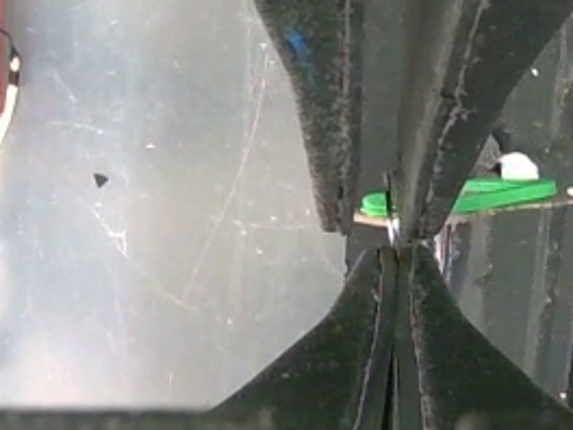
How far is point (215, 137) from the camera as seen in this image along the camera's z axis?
0.459m

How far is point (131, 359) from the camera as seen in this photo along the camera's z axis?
1.803 feet

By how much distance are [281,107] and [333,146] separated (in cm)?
30.7

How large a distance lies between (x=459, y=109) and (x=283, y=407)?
45mm

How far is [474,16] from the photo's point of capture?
9.1cm

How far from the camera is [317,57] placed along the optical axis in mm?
98

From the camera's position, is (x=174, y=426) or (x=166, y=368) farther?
(x=166, y=368)

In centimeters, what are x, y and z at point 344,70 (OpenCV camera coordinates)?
(0.7, -1.7, 10.0)

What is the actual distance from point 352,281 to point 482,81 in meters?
0.038

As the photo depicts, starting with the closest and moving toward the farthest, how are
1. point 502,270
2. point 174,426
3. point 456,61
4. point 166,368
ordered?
point 174,426
point 456,61
point 502,270
point 166,368

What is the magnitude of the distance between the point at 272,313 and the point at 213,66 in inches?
5.21

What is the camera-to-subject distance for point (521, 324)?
336 mm

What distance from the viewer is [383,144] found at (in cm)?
35.1

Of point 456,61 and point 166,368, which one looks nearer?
point 456,61

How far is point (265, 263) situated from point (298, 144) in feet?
0.223

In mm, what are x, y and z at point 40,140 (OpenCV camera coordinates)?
(-165, -52, 602)

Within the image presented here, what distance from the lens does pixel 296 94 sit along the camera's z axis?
0.348 feet

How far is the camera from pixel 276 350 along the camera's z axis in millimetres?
445

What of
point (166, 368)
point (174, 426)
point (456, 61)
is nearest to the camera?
point (174, 426)

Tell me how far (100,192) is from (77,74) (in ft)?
0.250

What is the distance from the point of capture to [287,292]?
1.421 ft

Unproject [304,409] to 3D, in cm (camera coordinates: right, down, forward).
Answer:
(0.2, 1.8, 8.1)
